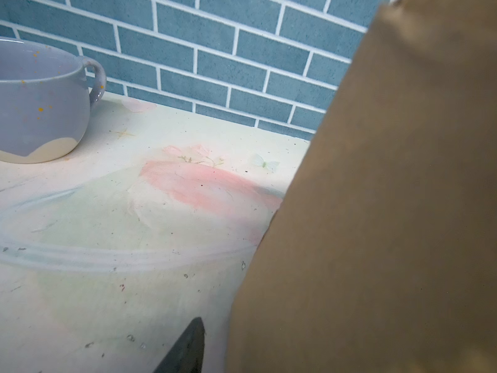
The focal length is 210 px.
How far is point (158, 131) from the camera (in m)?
0.311
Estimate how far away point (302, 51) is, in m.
0.355
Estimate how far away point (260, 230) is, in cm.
21.4
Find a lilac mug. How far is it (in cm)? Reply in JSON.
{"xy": [30, 101], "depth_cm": 16.8}
